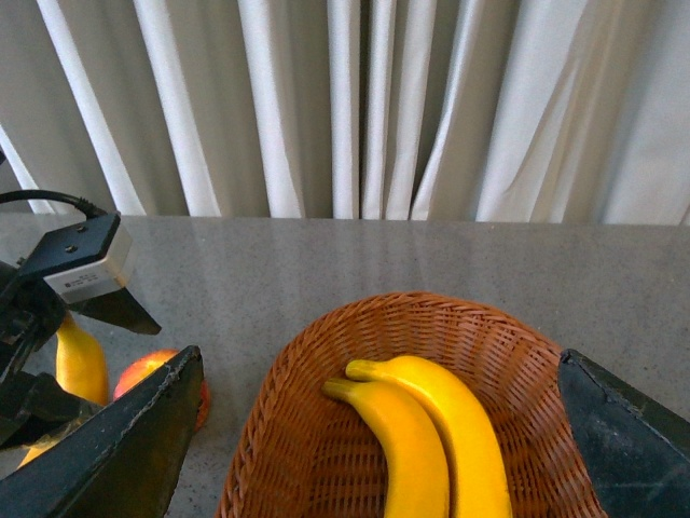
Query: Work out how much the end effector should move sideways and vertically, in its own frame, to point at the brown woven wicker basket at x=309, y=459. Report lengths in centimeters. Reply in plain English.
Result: It's 3.4 centimetres left and 20.8 centimetres down.
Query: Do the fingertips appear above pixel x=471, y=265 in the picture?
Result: No.
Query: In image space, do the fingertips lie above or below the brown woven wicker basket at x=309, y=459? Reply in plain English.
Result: The fingertips appear above the brown woven wicker basket at x=309, y=459 in the image.
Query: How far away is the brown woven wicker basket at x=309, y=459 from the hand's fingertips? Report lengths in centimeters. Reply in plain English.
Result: The brown woven wicker basket is 24.4 centimetres away.
